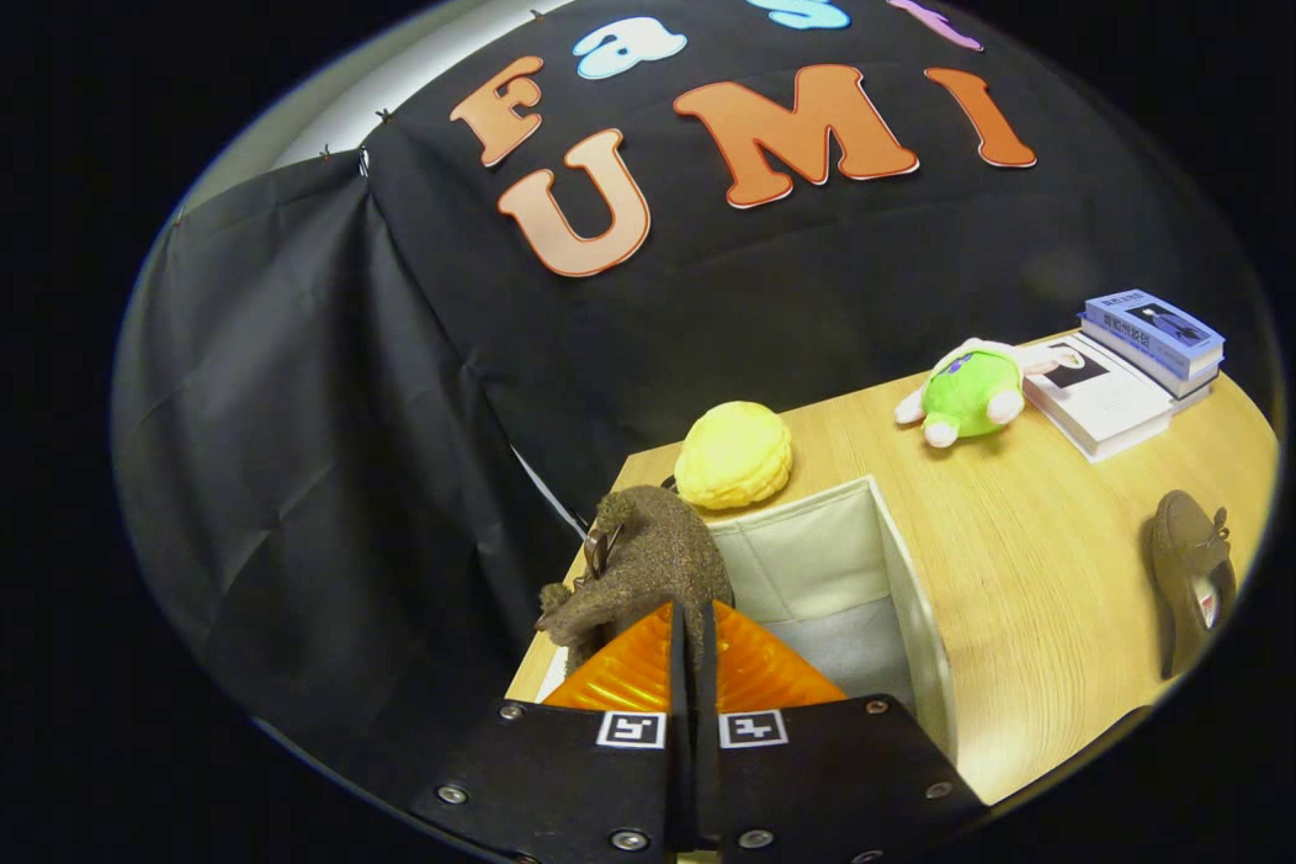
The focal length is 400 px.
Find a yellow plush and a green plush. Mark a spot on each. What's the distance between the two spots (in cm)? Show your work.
Yellow plush: at (736, 459), depth ~ 48.1 cm
Green plush: at (965, 403), depth ~ 38.5 cm
Gap across the image ~ 26.9 cm
Depth gap = 48.1 - 38.5 = 9.6 cm
Straight-line distance = sqrt(gap across the image**2 + depth gap**2) = sqrt(26.9**2 + 9.6**2) = 28.6 cm
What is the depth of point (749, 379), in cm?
79.2
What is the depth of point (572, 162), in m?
0.58
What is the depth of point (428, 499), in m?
0.75
